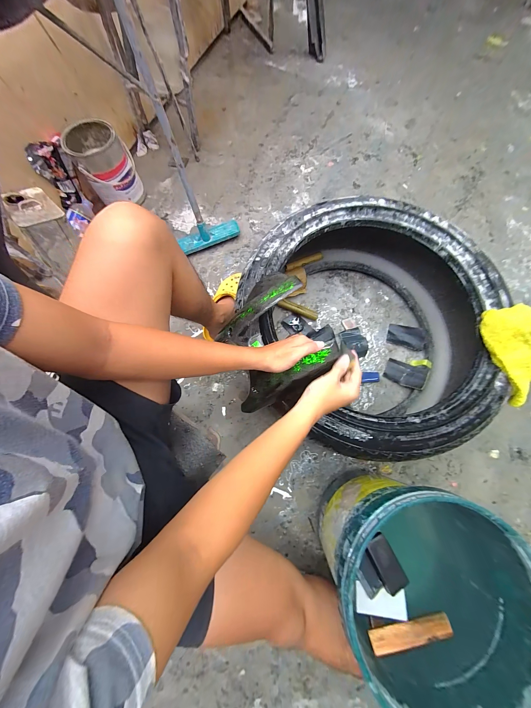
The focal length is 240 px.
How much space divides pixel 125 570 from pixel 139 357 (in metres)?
0.214

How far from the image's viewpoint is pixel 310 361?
1.376 feet

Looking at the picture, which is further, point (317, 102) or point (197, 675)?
point (317, 102)

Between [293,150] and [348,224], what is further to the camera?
[293,150]

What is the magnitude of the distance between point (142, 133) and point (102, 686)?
1445 millimetres

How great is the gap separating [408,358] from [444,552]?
49.9cm

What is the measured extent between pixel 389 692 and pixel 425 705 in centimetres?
8.1

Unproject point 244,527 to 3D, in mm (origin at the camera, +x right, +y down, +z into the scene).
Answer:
(-24, 198, 269)

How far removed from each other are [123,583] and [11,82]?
3.694ft

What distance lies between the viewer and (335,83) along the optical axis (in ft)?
3.791

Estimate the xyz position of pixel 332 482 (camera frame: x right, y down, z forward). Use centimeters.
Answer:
(19.1, 36.6, 67.5)

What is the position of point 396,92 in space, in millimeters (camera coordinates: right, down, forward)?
(623, -1243, 1124)

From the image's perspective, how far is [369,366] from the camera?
2.564 ft

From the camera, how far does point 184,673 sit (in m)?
0.559

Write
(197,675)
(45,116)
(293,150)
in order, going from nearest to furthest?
(197,675)
(45,116)
(293,150)

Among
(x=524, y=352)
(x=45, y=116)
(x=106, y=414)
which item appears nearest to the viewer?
(x=106, y=414)

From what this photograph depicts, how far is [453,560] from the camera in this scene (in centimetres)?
51.3

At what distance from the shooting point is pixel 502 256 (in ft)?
2.978

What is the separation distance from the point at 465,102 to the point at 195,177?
1.359m

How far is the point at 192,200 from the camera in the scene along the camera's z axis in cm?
74.4

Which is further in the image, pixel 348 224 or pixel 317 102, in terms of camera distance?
pixel 317 102

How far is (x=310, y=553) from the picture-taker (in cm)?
62.8

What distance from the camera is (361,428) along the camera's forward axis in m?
0.476
